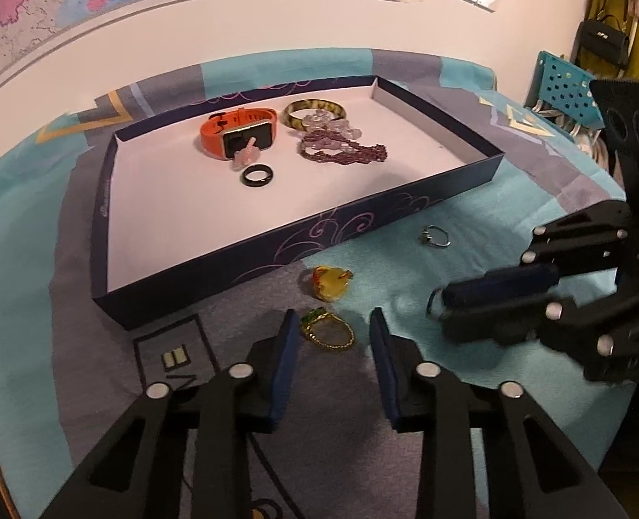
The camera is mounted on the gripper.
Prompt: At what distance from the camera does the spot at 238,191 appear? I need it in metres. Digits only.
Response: 0.183

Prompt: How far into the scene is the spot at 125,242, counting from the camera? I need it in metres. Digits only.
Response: 0.151

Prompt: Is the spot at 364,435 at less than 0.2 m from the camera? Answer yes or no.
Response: yes

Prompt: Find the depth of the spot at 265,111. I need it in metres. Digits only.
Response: 0.223

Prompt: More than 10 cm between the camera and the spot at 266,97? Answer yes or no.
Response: yes

